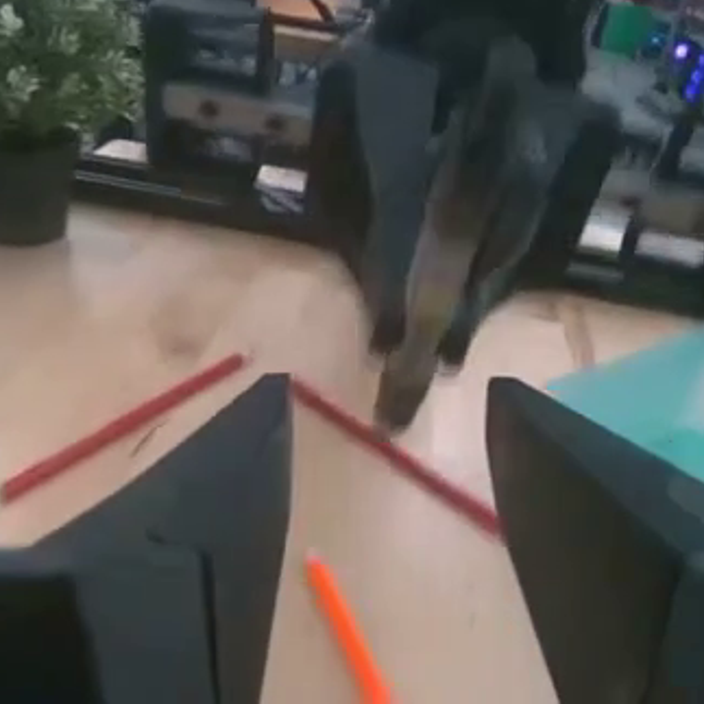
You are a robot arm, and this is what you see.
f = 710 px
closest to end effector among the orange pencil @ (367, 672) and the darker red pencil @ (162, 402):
The orange pencil
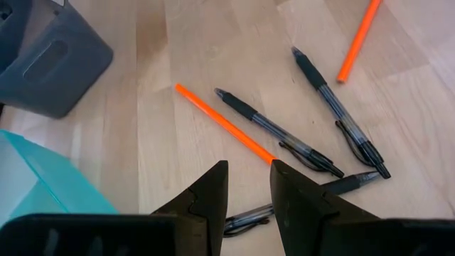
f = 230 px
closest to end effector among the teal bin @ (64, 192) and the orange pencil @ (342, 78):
The orange pencil
